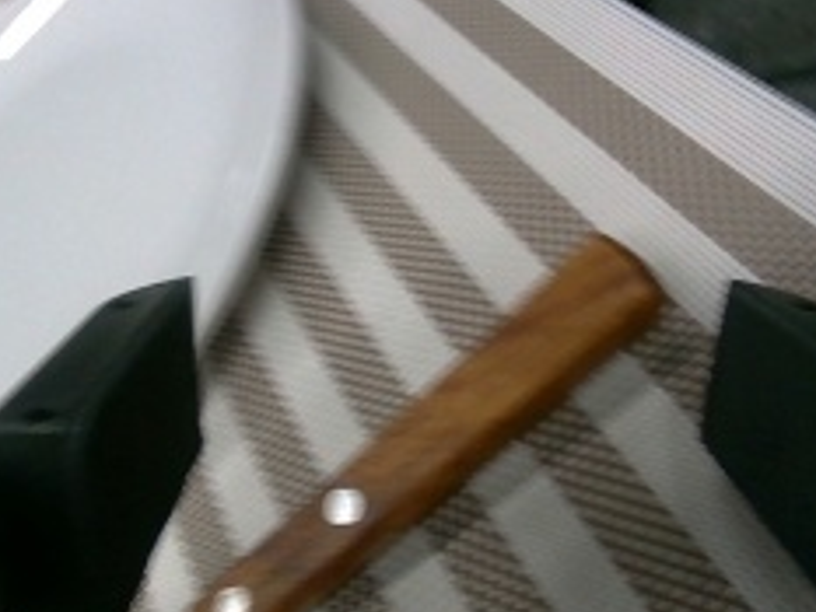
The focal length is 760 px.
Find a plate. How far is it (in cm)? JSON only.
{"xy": [64, 180], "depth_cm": 22.9}
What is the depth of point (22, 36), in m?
0.264
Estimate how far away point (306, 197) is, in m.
0.180
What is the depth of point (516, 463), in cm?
12.8
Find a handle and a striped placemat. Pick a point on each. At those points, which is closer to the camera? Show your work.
Handle: pixel (593, 309), depth ≈ 12.1 cm
Striped placemat: pixel (523, 124), depth ≈ 15.7 cm
Compare the depths: 12.1 < 15.7
Closer: handle
